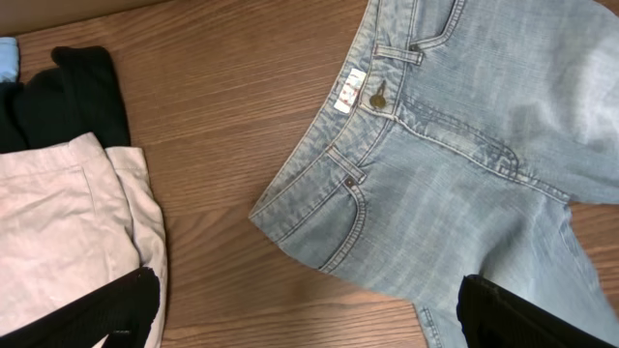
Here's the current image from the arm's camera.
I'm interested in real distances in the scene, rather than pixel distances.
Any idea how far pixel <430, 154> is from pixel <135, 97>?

0.348 metres.

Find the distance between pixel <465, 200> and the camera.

0.346 metres.

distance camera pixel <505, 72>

0.349 metres.

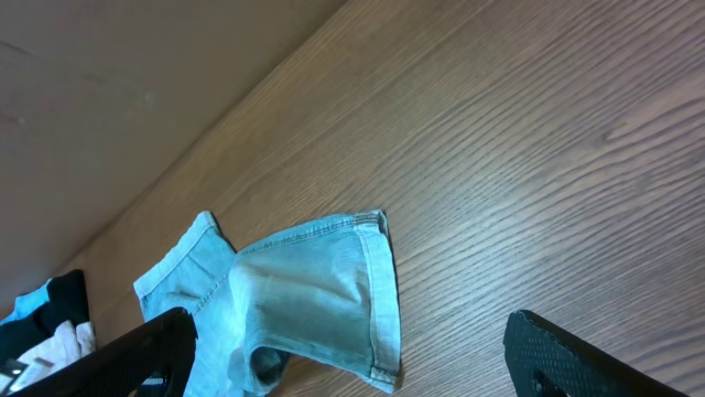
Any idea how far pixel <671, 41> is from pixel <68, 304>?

0.982 metres.

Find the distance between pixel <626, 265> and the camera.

0.307 metres.

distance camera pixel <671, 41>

0.326 metres.

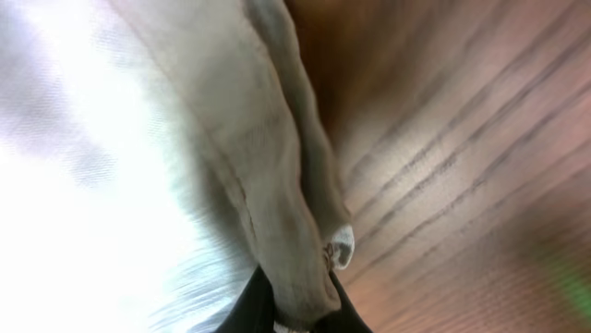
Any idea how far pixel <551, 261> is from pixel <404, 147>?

0.067 metres.

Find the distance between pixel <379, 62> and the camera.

0.070 metres.

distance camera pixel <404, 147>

0.081 metres.

